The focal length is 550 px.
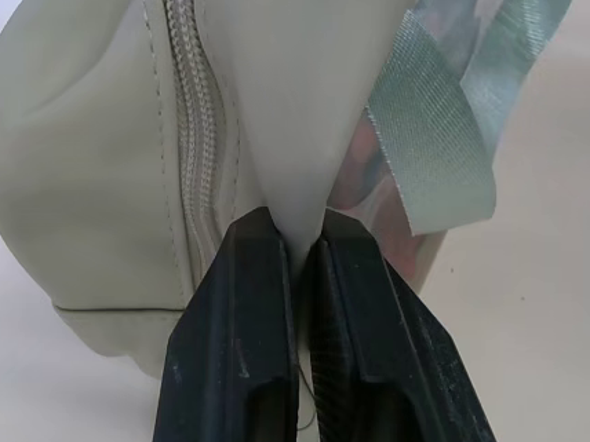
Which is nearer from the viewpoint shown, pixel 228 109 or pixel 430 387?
pixel 430 387

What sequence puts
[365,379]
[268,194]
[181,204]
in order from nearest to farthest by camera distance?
[365,379]
[268,194]
[181,204]

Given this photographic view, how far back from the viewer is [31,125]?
0.101m

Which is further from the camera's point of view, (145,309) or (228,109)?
(145,309)

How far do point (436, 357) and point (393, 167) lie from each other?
6.0 centimetres

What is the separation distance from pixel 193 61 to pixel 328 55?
28mm

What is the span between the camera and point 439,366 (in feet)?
0.217

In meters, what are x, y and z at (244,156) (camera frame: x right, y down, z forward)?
(-0.009, -0.012, 0.098)

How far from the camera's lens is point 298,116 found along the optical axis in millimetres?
78

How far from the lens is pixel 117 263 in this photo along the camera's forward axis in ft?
0.404

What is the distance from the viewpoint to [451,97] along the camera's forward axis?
112 mm

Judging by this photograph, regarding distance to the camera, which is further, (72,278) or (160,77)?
(72,278)

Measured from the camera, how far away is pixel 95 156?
104mm

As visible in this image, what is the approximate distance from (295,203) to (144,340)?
8.9 centimetres

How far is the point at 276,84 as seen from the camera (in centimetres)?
8.1

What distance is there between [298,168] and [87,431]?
163 mm

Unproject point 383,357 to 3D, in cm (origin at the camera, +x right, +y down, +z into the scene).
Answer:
(1.0, 1.6, 6.5)

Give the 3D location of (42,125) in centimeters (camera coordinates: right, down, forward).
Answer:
(-4.9, -1.9, 10.1)

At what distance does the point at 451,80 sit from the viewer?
111mm

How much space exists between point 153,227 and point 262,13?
0.053 m

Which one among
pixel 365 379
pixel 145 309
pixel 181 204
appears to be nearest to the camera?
pixel 365 379

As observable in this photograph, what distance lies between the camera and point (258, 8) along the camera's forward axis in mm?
86
